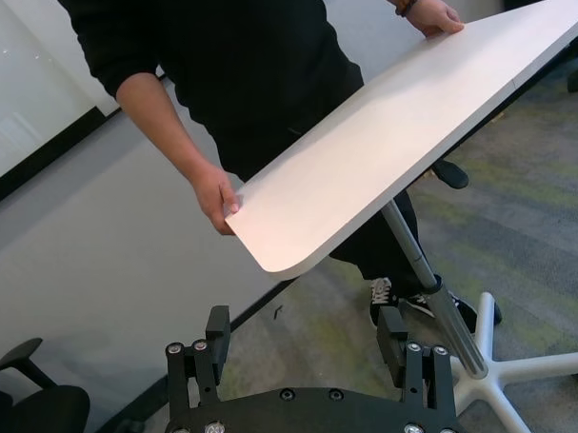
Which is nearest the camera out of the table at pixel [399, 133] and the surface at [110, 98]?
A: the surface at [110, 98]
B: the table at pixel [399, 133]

B

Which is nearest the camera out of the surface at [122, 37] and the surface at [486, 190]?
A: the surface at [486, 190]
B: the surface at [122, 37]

B

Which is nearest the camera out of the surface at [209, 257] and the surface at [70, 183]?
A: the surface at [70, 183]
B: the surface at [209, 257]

A

